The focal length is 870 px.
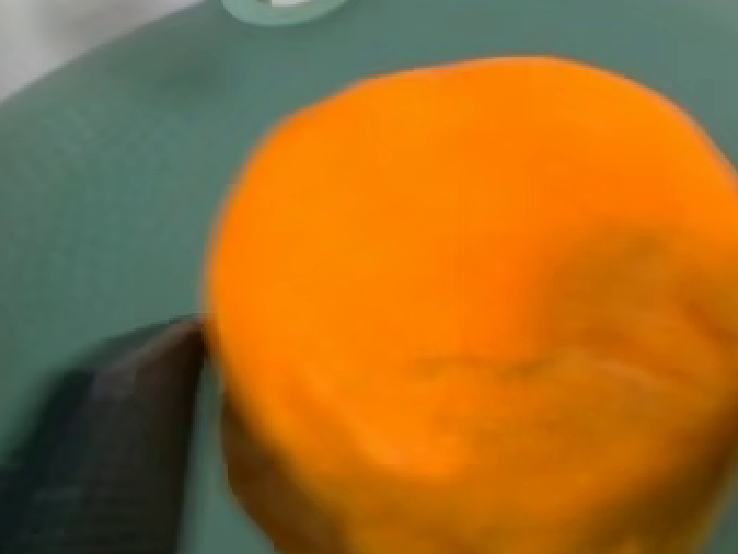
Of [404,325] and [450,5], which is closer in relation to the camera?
[404,325]

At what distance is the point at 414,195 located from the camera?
8.6 cm

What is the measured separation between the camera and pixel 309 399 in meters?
0.074

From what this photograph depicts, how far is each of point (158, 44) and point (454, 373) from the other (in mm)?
158

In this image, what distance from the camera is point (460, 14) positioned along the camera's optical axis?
0.647ft

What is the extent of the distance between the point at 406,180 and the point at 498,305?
0.75 inches

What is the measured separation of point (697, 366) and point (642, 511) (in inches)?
0.56

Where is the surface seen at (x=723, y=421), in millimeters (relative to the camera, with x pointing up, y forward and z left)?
(-13, 78, -33)

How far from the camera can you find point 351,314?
0.077 m

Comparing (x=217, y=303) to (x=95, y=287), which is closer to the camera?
(x=217, y=303)

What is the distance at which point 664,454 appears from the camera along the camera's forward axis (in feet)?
0.248

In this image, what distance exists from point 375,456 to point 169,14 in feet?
0.556

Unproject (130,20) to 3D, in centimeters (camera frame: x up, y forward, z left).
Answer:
(6.3, 21.7, 5.9)

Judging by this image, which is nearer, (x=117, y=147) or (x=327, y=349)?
(x=327, y=349)

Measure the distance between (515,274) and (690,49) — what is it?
126 millimetres

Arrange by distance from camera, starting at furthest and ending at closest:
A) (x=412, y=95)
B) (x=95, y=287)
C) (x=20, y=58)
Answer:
(x=20, y=58) > (x=95, y=287) > (x=412, y=95)

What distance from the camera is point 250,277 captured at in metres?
0.086

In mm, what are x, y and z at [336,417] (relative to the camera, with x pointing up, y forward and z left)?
(-12, 72, 3)

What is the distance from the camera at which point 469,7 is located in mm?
198

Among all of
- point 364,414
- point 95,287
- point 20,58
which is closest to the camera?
point 364,414

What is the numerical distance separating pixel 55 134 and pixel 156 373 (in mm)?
128

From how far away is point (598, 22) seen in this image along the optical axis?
7.41 inches

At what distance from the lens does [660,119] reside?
0.290ft
